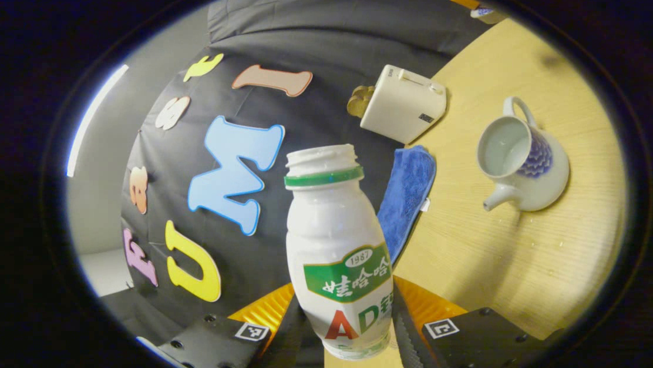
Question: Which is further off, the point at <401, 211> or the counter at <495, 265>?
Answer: point at <401, 211>

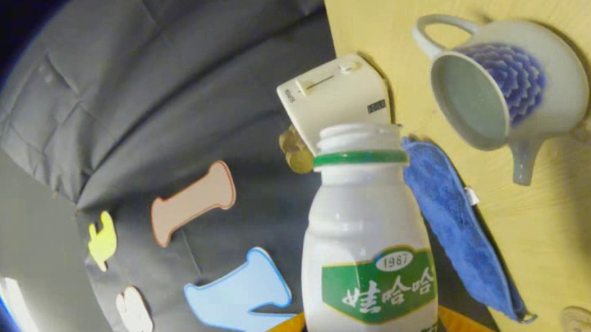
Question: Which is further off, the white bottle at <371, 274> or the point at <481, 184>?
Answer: point at <481, 184>

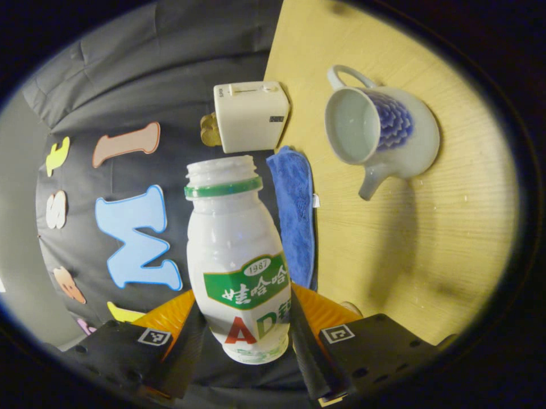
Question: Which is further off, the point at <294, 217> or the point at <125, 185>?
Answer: point at <125, 185>

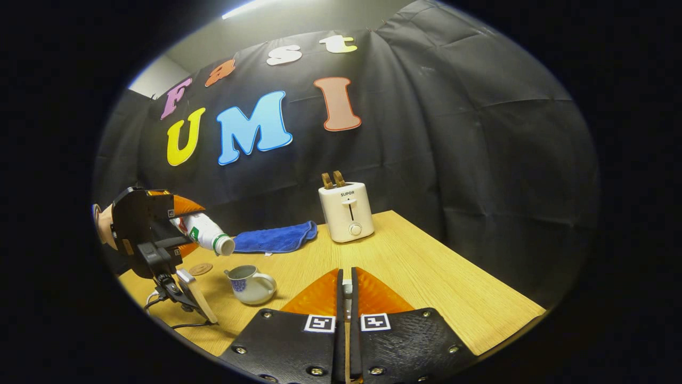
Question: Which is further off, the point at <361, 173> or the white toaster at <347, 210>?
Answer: point at <361, 173>

